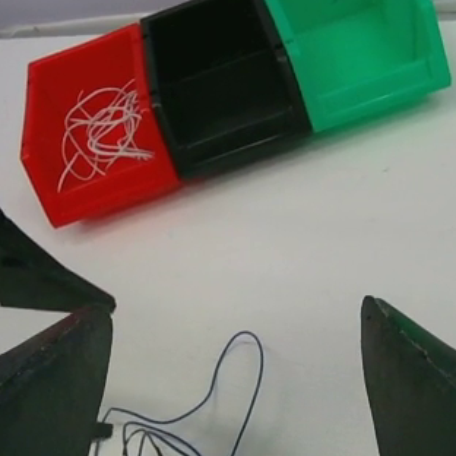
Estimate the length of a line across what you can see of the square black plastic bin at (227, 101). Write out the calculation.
Physical size ≈ 11.7 cm
Edges: (153, 106), (287, 55)
Size in pixels = √((287 − 153)² + (106 − 55)²) = 143 px
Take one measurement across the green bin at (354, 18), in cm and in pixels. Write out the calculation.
Physical size ≈ 12.1 cm
Edges: (290, 55), (432, 1)
Size in pixels = √((432 − 290)² + (55 − 1)²) = 152 px
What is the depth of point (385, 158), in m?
0.481
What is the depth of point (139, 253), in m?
0.494
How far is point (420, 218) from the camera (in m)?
0.437
